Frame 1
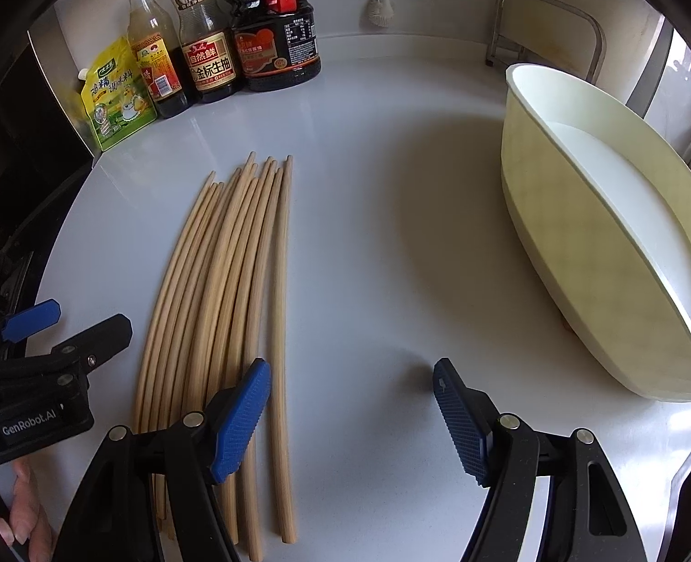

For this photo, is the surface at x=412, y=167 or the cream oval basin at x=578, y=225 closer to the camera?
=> cream oval basin at x=578, y=225
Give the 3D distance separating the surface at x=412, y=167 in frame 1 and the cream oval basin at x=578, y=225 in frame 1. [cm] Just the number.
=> 12.8
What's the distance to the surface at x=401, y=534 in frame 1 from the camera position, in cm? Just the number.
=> 8.4
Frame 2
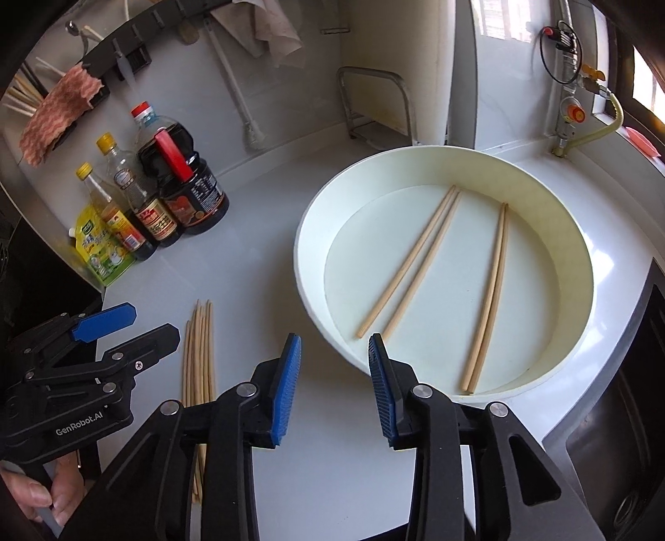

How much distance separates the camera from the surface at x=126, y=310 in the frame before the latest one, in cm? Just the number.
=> 14.9
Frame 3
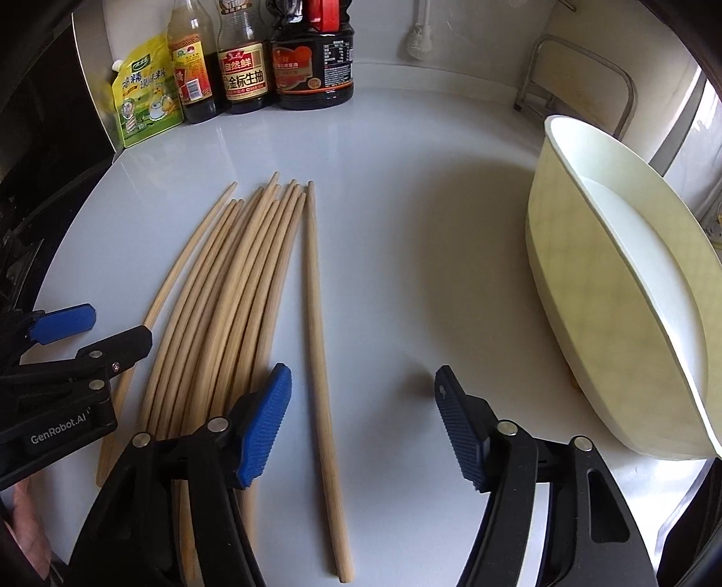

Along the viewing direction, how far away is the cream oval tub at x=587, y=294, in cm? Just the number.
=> 9.1
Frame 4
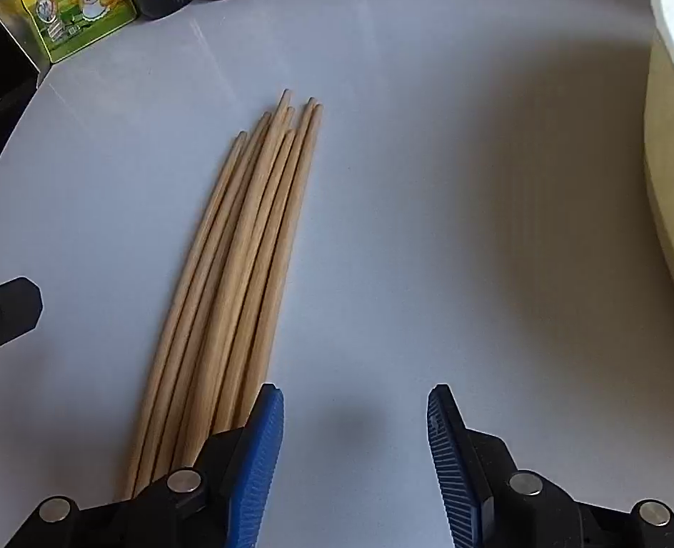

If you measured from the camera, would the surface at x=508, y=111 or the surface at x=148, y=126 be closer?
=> surface at x=508, y=111
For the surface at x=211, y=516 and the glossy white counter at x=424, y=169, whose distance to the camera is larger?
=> glossy white counter at x=424, y=169
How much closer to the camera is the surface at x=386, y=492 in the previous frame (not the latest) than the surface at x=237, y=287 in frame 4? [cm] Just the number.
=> 7.3
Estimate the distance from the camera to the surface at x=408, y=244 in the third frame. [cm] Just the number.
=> 16.4
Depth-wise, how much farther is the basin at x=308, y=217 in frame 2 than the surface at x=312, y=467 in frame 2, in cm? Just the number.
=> 5.6
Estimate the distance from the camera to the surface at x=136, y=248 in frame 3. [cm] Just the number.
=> 16.3
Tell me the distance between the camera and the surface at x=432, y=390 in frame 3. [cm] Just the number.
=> 12.3
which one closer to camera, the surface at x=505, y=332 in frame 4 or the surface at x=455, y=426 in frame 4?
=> surface at x=455, y=426 in frame 4
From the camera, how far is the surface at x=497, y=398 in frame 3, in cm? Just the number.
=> 12.1
